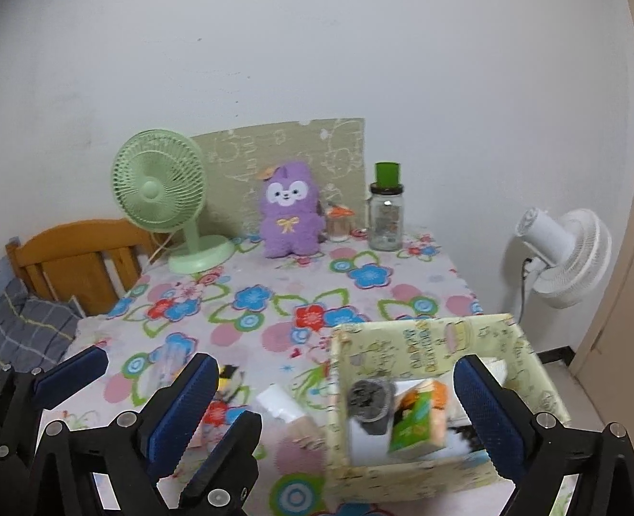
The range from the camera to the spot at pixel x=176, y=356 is 36.4 centimetres.
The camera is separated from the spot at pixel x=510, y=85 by 55.5 centimetres.
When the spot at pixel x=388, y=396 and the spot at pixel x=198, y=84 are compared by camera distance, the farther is the spot at pixel x=198, y=84.
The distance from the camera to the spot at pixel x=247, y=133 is 66.3 centimetres.
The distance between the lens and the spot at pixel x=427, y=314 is 43.6 centimetres.
